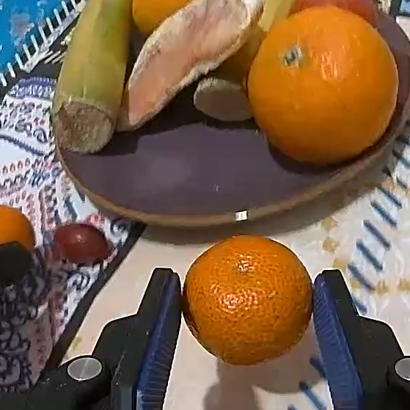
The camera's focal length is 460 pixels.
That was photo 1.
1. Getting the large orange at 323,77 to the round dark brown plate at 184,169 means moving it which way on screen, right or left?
left
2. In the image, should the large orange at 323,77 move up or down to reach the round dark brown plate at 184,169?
down
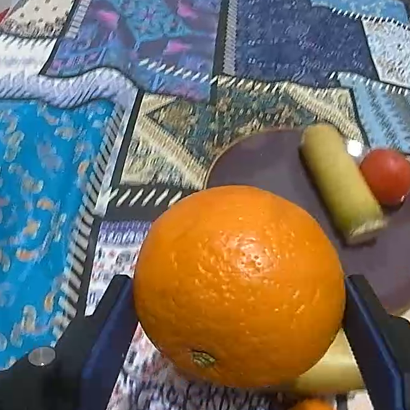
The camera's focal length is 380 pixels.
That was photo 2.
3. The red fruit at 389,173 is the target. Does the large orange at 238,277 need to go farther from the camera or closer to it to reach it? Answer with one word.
farther
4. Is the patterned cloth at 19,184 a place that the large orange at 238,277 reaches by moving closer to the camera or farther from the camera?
farther
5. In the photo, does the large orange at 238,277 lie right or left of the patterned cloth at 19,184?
right
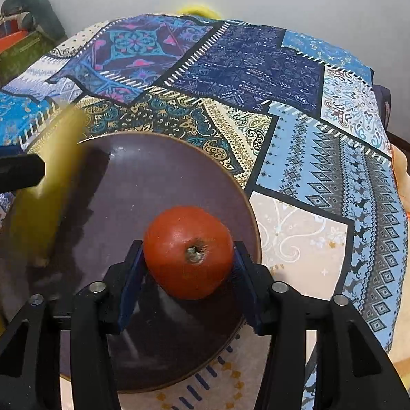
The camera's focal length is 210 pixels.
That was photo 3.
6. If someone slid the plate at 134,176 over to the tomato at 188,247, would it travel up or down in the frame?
down
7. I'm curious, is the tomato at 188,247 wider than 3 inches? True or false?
false
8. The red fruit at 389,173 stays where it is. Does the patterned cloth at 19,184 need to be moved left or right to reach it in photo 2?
right
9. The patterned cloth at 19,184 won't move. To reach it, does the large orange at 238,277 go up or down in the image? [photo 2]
up
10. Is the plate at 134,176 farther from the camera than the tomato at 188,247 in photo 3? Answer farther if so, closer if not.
farther
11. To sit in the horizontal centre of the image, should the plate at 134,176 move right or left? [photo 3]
right
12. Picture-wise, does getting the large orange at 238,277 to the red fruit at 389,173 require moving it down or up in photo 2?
up
